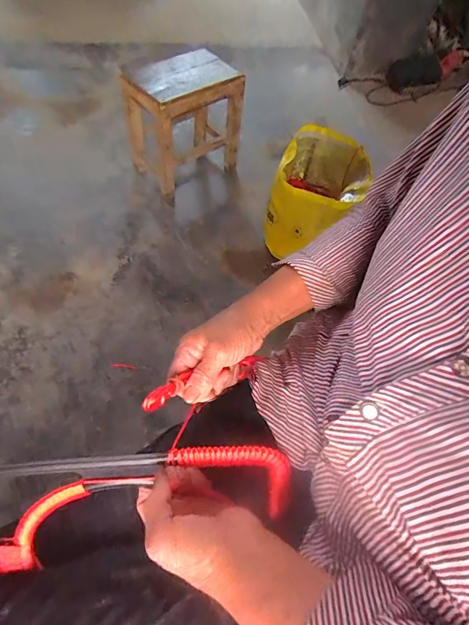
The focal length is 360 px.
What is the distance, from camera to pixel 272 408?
0.38 metres

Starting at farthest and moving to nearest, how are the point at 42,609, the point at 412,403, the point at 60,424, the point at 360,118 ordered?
1. the point at 360,118
2. the point at 60,424
3. the point at 42,609
4. the point at 412,403

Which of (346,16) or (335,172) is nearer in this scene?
(335,172)

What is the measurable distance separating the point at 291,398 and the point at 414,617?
178 mm

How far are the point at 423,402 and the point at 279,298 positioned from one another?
0.18 meters

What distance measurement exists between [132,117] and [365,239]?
78.8 centimetres

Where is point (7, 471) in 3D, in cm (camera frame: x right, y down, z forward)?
(-21.5, 14.9, 34.5)

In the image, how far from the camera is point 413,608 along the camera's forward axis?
0.27 m

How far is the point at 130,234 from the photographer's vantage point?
969 mm

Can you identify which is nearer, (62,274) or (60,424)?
(60,424)

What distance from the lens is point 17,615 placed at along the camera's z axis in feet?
1.23

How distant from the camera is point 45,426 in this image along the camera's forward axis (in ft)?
2.35

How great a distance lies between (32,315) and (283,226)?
2.029ft

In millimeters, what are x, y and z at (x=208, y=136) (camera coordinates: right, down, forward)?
(-84, -573, 1115)

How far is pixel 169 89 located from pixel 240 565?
35.74 inches

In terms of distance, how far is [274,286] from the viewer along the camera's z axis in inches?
16.17

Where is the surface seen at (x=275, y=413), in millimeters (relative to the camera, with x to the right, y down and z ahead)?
(42, 102, 381)

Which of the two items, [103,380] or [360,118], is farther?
[360,118]

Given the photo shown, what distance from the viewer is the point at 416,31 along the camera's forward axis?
124.8 cm

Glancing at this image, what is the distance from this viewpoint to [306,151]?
2.966 ft

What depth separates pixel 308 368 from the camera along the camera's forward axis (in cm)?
39.4

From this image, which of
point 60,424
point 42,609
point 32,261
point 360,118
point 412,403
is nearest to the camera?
point 412,403

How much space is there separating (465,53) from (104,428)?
1754mm
